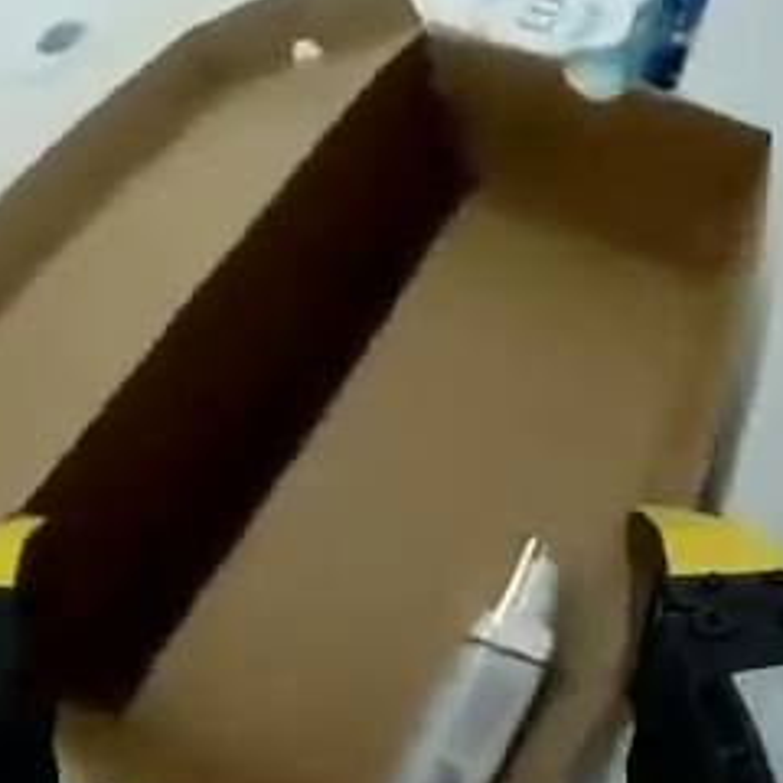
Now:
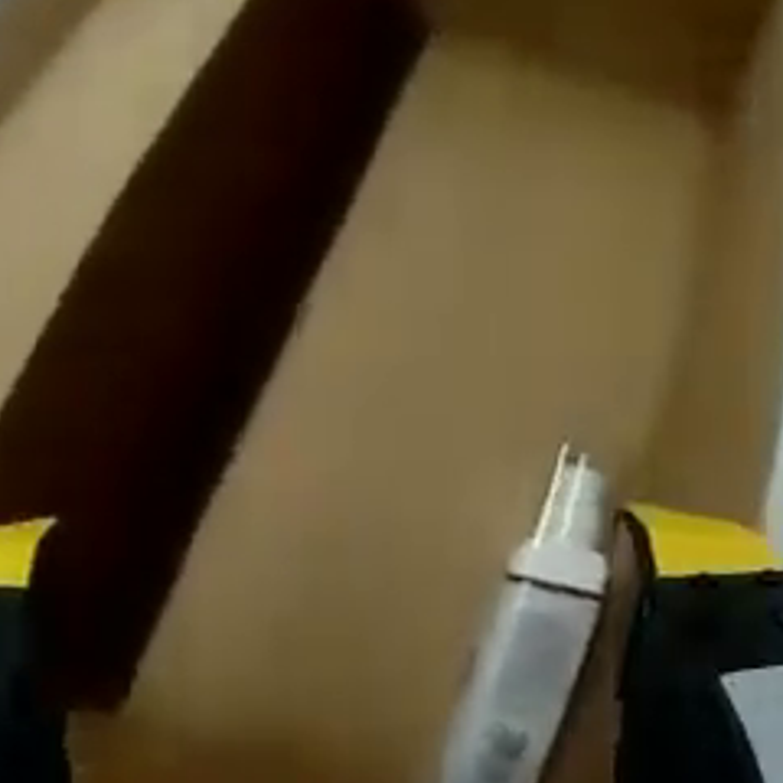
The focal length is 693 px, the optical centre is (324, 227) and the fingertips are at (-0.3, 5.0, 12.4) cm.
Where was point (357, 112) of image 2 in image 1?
[401, 243]
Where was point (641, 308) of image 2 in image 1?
[613, 437]
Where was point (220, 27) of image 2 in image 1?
[289, 167]
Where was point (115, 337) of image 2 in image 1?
[175, 403]
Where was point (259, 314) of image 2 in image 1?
[294, 405]
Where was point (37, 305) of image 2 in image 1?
[118, 367]
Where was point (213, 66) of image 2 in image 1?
[280, 200]
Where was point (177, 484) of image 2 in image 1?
[206, 532]
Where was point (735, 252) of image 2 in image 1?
[701, 399]
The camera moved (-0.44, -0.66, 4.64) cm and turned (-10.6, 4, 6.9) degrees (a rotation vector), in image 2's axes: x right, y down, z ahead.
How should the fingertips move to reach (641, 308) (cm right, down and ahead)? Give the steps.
Same point in image 1: (613, 437)
Lens distortion: too large to triangulate
Estimated depth ≈ 21.6 cm
Right of the camera ≈ 10.7 cm
Down from the camera ≈ 2.7 cm
Offset = (right, down, depth) - fingertips = (10.7, 2.7, 21.6) - (-0.3, 5.0, 12.4) = (11.0, -2.3, 9.2) cm
Between the fingers? no
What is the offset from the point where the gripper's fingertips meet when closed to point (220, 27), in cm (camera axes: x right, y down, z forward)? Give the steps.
Same point in image 1: (289, 167)
Lens distortion: too large to triangulate
Estimated depth ≈ 18.0 cm
Right of the camera ≈ -2.8 cm
Down from the camera ≈ -5.4 cm
Offset = (right, down, depth) - fingertips = (-2.8, -5.4, 18.0) - (-0.3, 5.0, 12.4) = (-2.5, -10.4, 5.6) cm
Between the fingers? no
